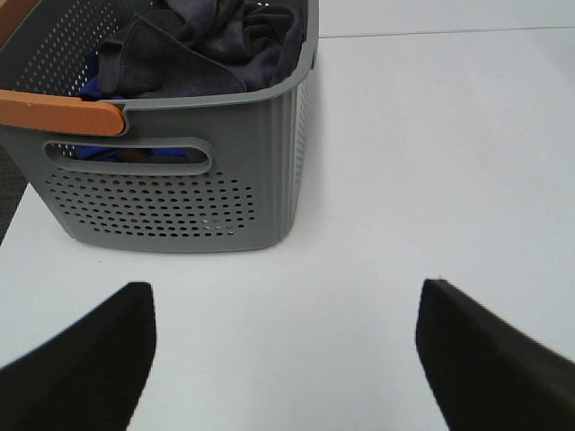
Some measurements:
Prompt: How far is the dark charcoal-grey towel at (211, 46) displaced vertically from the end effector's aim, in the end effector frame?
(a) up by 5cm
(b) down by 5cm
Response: (a)

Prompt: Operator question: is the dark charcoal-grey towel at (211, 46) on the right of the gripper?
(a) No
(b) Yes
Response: (a)

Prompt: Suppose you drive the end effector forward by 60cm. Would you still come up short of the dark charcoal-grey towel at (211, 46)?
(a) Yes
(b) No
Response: (b)

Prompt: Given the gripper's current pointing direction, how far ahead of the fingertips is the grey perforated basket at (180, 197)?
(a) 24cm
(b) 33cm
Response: (a)

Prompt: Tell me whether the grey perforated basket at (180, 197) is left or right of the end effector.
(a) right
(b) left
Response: (b)

